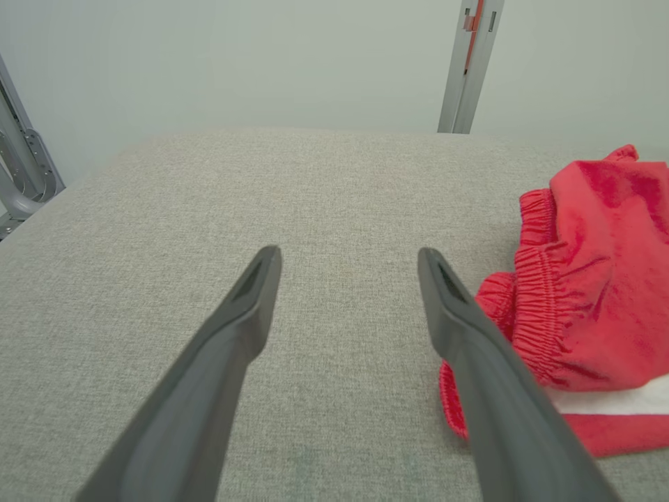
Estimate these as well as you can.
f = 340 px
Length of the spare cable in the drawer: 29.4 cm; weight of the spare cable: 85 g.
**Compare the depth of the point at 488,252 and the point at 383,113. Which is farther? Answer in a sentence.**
I'd go with the point at 383,113.

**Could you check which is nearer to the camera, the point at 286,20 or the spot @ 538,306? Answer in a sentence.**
The spot @ 538,306 is closest.

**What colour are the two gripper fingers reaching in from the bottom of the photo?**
The gripper fingers are dark grey.

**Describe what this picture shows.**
Two dark gripper fingers reach over a grey fabric-like surface with a crumpled red and white cloth item on the right and a pale wall behind.

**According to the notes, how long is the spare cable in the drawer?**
The spare cable in the drawer is 29.4 cm long.

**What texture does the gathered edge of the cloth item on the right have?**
Ruched, with closely spaced ridges

